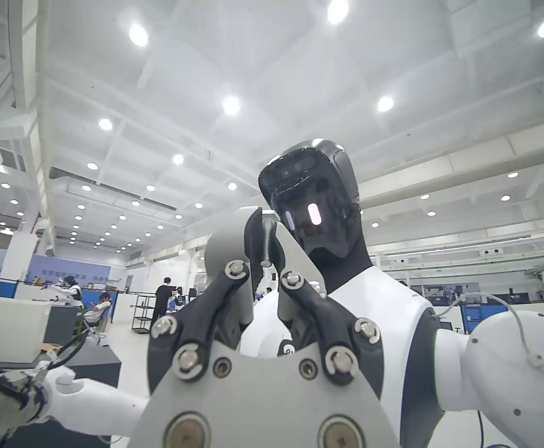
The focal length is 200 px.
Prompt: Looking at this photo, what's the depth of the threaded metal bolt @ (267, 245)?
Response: 0.13 meters.

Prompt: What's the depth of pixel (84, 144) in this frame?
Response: 4.22 meters.

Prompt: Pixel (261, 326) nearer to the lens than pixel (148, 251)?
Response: Yes.

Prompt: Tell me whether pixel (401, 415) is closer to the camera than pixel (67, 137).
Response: Yes.

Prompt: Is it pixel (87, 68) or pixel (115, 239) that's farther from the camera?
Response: Looks like pixel (115, 239).

